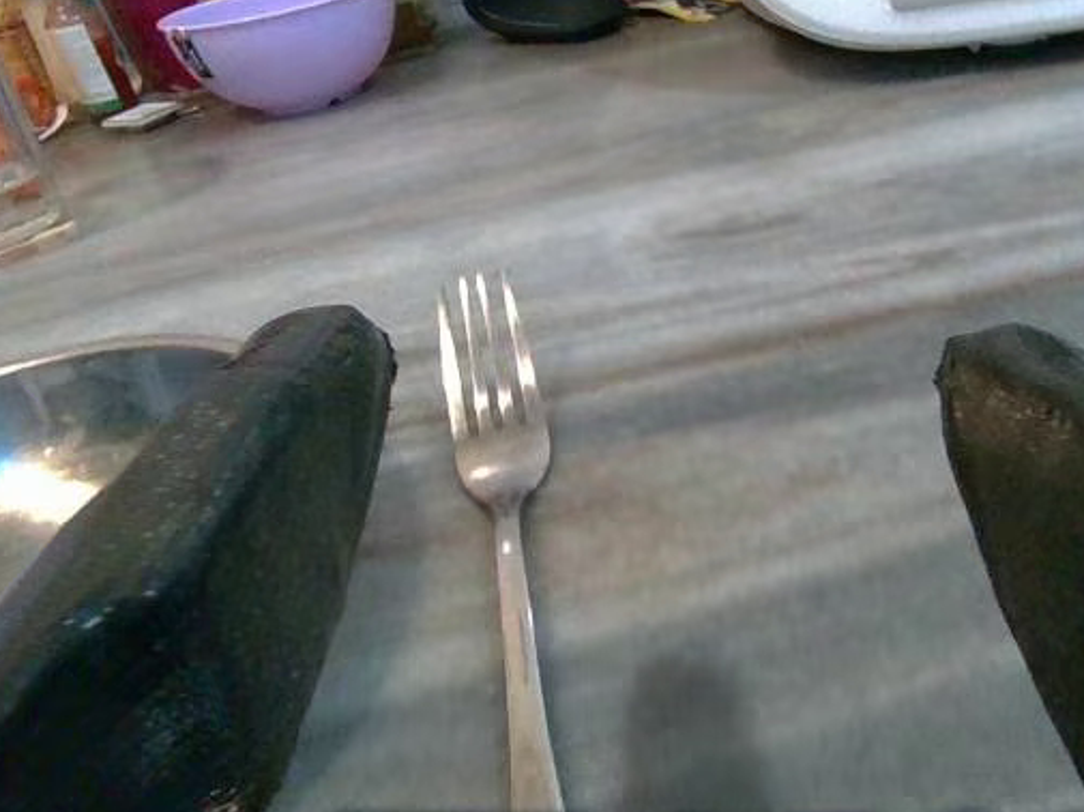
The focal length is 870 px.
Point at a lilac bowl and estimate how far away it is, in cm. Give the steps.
Location: (286, 48)
Opposite edges: (187, 68), (392, 27)
Span in pixels = √((392 - 187)² + (68 - 27)²) = 209 px
True span ≈ 11.8 cm
Distance from the camera = focal length · true span / span in pixels = 870 · 11.8 / 209 = 49.1 cm
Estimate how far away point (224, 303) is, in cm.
31.1
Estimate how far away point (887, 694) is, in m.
0.14
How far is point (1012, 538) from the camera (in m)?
0.09
